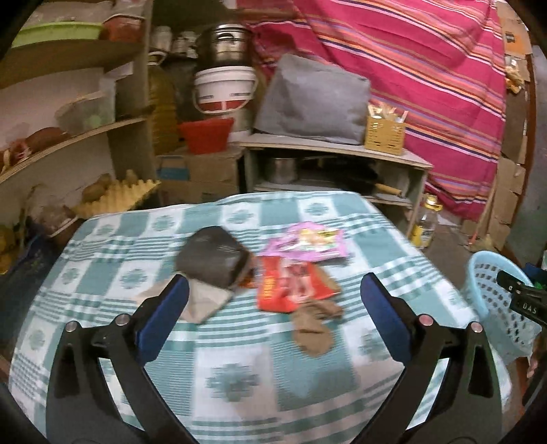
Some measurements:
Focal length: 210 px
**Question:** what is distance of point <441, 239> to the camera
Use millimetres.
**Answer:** 1138 millimetres.

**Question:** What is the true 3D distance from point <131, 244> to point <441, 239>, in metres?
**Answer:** 1.665 metres

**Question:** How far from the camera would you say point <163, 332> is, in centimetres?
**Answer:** Looks like 7.3 centimetres.

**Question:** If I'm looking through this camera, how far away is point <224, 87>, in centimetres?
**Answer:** The depth is 79.8 centimetres.

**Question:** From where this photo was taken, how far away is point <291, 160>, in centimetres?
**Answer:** Looks like 88.0 centimetres.

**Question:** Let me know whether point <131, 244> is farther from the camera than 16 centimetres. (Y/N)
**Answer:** Y

